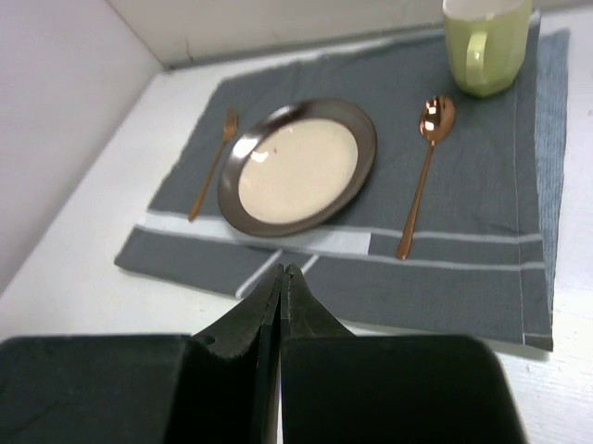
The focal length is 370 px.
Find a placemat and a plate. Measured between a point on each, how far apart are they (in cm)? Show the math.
Placemat: at (473, 277), depth ≈ 33.0 cm
Plate: at (301, 164), depth ≈ 49.2 cm
Gap across the image ≈ 20.1 cm
Depth gap = 49.2 − 33.0 = 16.2 cm
Distance = √(gap across the image² + depth gap²) = √(20.1² + 16.2²) = 25.8 cm
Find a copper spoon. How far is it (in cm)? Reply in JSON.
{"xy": [437, 117], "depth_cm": 42.5}
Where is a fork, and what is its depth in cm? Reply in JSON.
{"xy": [232, 125], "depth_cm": 61.0}
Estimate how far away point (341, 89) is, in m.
0.535
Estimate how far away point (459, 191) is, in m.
0.381
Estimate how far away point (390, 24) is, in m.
0.594
